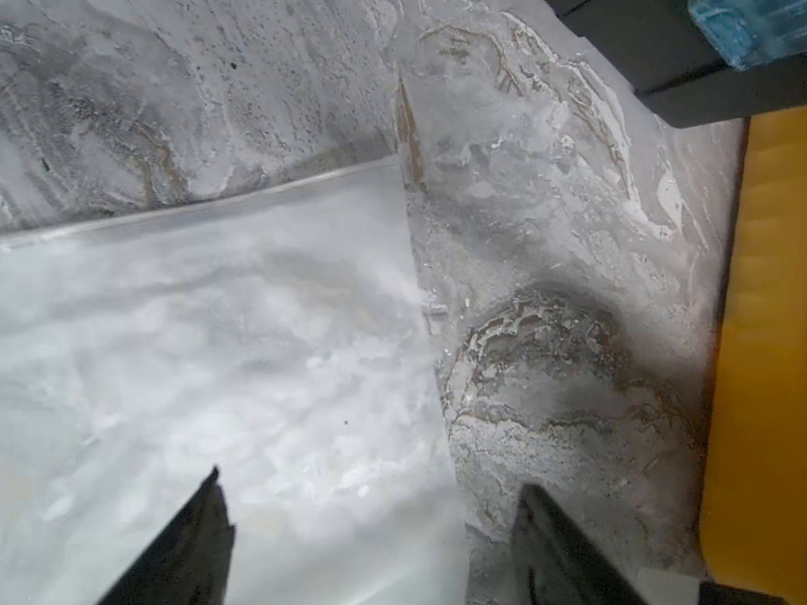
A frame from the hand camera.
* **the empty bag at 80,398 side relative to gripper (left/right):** Left.
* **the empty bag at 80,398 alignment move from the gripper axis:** Left 4.4 inches and down 1.5 inches.
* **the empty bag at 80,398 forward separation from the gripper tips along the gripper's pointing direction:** 2.9 inches.
